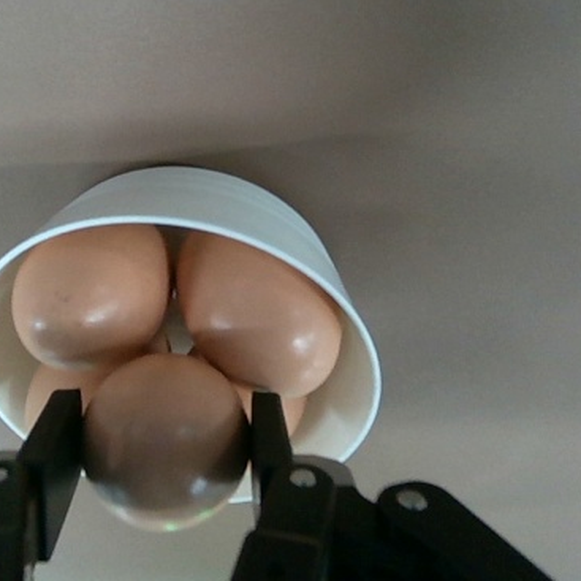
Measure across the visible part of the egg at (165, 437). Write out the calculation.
Physical size: about 3.8 cm
Edge pixels: (165, 355), (165, 526)
Size in pixels = 526 - 355 = 171 px
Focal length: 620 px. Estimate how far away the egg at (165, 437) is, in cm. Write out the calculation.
Depth = focal length * physical size / size in pixels = 620 * 3.8 / 171 = 13.8 cm
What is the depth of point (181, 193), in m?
0.163
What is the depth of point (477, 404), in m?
0.234
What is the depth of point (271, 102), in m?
0.174
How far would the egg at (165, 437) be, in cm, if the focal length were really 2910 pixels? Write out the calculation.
Depth = focal length * physical size / size in pixels = 2910 * 3.8 / 171 = 64.7 cm
